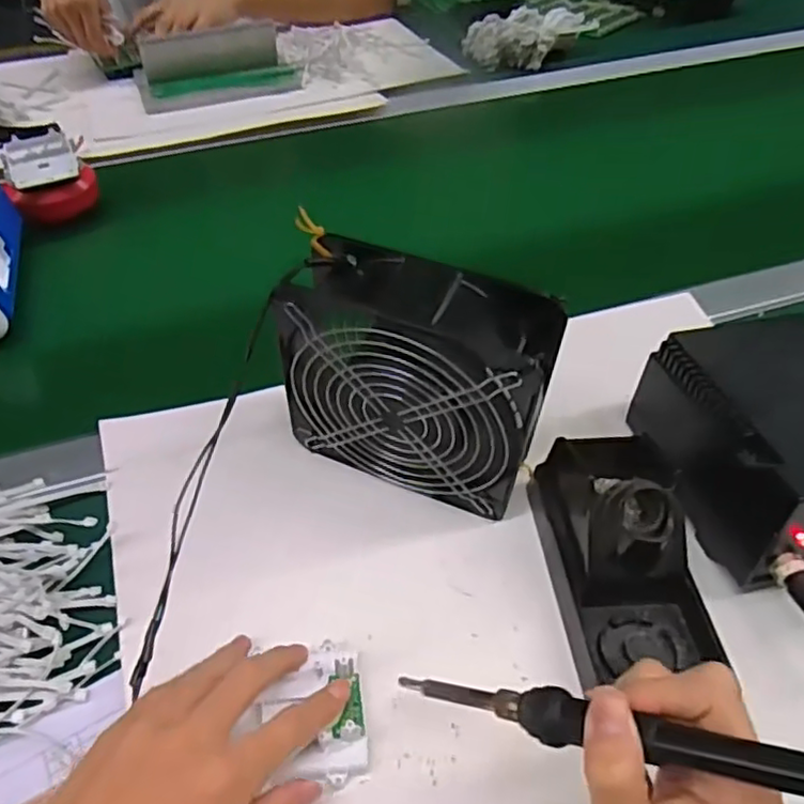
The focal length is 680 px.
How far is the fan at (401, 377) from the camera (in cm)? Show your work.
Edge pixels: (271, 295), (548, 386)
Physical size ≈ 17.8 cm
Apparent size = √((548 - 271)² + (386 - 295)²) = 292 px
Distance from the camera = focal length × physical size / apparent size = 680 × 17.8 / 292 = 41.5 cm
